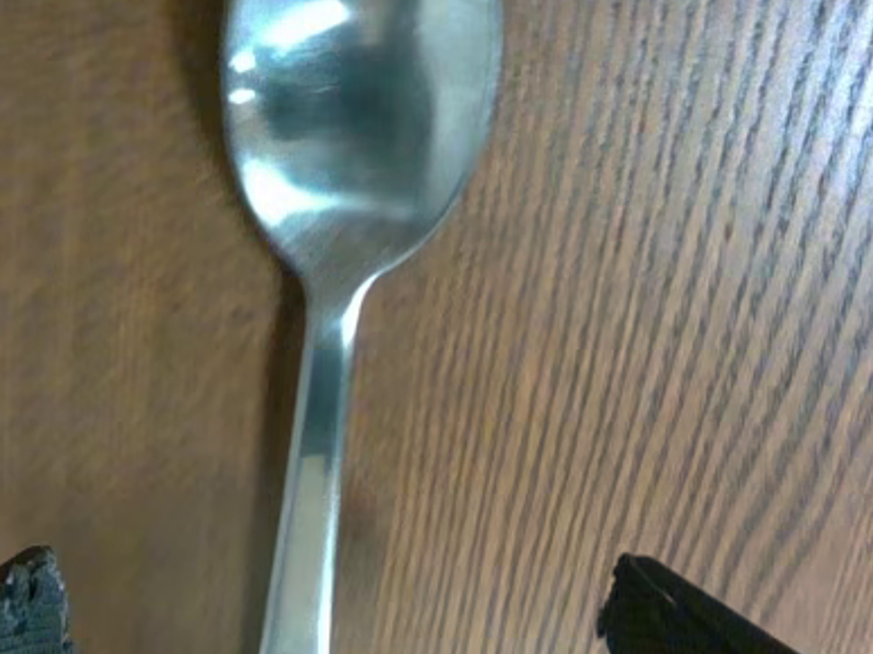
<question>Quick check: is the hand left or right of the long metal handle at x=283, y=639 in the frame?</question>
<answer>right</answer>
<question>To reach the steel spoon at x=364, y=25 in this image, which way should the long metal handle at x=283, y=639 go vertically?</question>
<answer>up</answer>
